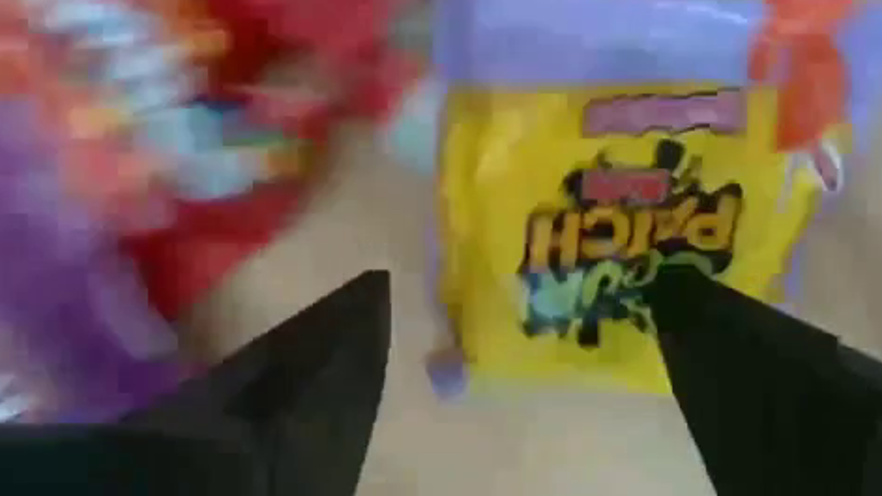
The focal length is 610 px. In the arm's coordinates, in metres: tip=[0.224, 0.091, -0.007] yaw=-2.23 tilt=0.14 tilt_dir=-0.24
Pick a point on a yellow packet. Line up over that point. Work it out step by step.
Yellow packet: at (639, 219)
Going straight down, the gripper lands at: (535, 296)
Gap right in the image ~ 0.016 m
Gap up in the image ~ 0.016 m
Image right, in the arm's axes = (cos(yaw), sin(yaw)) = (cos(-2.23), sin(-2.23)) = (-0.612, -0.790)
Image up, in the arm's axes = (-sin(yaw), cos(yaw)) = (0.790, -0.612)
Move = gap right * image right + gap up * image up = 0.016 * (-0.612, -0.790) + 0.016 * (0.790, -0.612) = (0.003, -0.022) m
Goal = tip + move = (0.224, 0.091) + (0.003, -0.022) = (0.227, 0.069) m
Distance to move = sqrt(0.003**2 + (-0.022)**2) = 0.022 m
Lined up before the move (within 0.02 m)? 0.022 >= 0.02, so no
